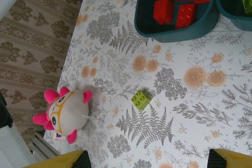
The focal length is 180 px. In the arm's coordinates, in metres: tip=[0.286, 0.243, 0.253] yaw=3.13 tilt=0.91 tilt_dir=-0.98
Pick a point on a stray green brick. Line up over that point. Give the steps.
Stray green brick: pixel (142, 99)
Going straight down, the gripper lands at: (237, 144)
Gap right in the picture ≈ -0.171 m
Gap up in the picture ≈ 0.094 m
Picture right, in the arm's axes = (cos(yaw), sin(yaw)) = (cos(3.13), sin(3.13)) = (-1.000, 0.012)
Picture up, in the arm's axes = (-sin(yaw), cos(yaw)) = (-0.012, -1.000)
Move = gap right * picture right + gap up * picture up = -0.171 * (-1.000, 0.012) + 0.094 * (-0.012, -1.000) = (0.170, -0.096) m
Goal = tip + move = (0.286, 0.243) + (0.170, -0.096) = (0.456, 0.147) m
Distance to move = sqrt(0.170^2 + (-0.096)^2) = 0.195 m
Lined up already (within 0.02 m)? 0.195 >= 0.02, so no
